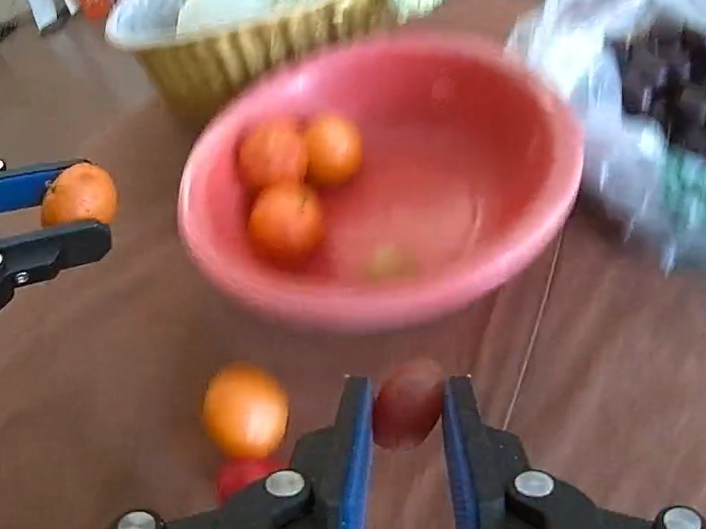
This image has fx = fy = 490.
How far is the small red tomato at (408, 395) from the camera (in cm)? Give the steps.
Real size ~ 2.2 cm
Edge pixels: (405, 449), (410, 361)
Apparent size = sqrt((410 - 405)**2 + (449 - 361)**2) = 88 px
Depth = focal length * real size / apparent size = 490 * 2.2 / 88 = 12.2 cm
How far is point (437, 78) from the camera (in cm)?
27.7
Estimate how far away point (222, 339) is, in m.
0.237
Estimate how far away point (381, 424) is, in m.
0.117
